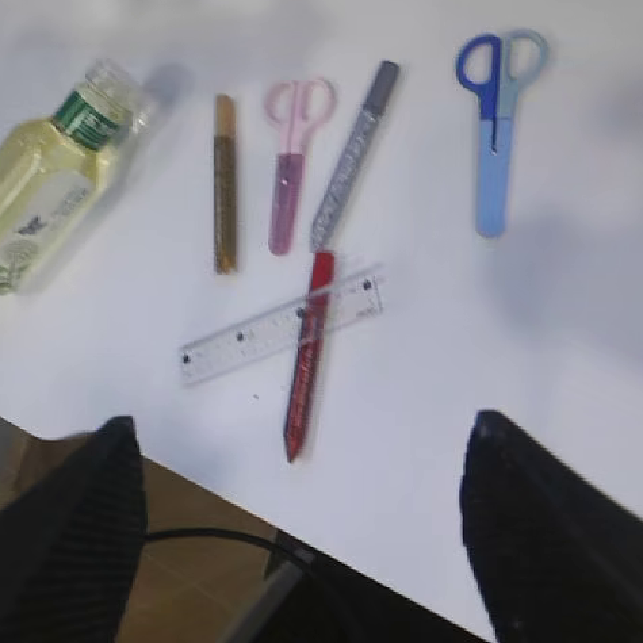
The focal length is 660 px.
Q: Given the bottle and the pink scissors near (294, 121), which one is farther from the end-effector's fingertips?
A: the bottle
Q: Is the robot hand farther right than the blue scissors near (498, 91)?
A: no
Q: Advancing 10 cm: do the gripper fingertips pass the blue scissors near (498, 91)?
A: no
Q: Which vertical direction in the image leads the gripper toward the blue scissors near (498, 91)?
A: up
